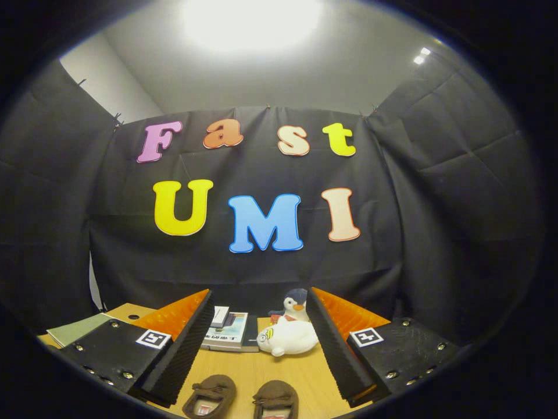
**Question:** Which one is more distant from the lens: pixel <209, 224> or the white plush at <289, 338>?
**Answer:** pixel <209, 224>

**Question:** If you measured straight from the penguin toy at <296, 306> to the white plush at <289, 338> with a ruler, what would you get (meters)? Roughly is fine. Leave out the unit.
**Answer:** 0.14

**Question:** quick q: pixel <294, 99> farther from cam than the penguin toy at <296, 306>? Write 1 for yes and 0 for no.
**Answer:** 1

